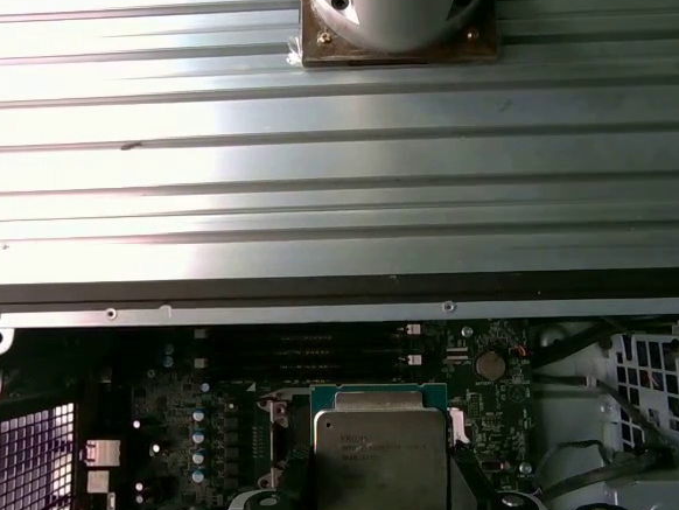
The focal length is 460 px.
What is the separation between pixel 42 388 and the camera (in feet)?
0.81

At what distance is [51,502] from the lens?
0.891 feet

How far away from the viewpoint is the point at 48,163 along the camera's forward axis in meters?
0.39

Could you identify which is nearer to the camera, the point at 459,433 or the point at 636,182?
the point at 459,433

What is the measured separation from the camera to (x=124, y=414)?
1.075 ft

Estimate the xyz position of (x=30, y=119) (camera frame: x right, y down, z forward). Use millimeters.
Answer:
(-264, -116, 397)

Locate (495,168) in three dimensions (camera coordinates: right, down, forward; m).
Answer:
(0.124, -0.069, 0.370)

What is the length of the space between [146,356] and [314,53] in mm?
273

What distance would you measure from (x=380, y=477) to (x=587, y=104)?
352 mm

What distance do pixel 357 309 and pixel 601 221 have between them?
0.882 ft

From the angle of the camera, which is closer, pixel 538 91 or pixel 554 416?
pixel 554 416

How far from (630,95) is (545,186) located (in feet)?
0.34

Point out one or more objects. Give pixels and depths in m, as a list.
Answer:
- cpu (380,466): 0.147 m

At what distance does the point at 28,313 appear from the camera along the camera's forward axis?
19.2cm

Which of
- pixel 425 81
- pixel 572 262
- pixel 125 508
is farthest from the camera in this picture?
pixel 425 81

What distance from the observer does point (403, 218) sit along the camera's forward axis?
1.205 ft

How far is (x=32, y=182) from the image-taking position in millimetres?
388

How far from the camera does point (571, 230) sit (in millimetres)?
360
